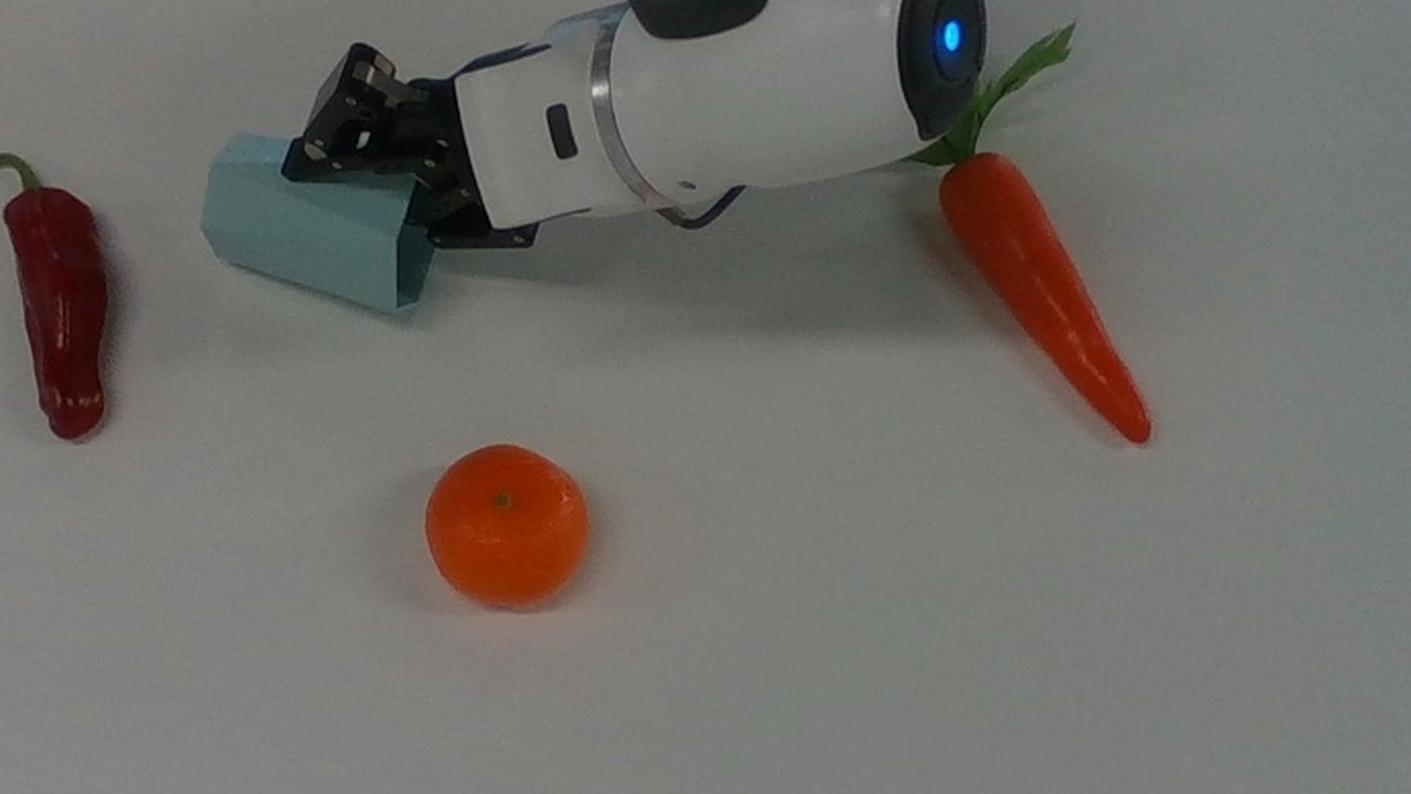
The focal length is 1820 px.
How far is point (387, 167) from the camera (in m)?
0.84
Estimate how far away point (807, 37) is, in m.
0.66
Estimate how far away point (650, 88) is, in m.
0.71
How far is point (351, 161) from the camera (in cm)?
85.3
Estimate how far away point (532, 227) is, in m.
0.88
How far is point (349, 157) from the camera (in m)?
0.85
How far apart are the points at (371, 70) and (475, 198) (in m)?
0.07
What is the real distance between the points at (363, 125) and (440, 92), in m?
0.07
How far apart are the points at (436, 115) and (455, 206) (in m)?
0.06
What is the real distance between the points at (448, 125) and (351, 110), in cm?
5.1
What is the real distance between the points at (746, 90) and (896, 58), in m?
0.06
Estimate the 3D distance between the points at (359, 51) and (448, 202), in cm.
8.5
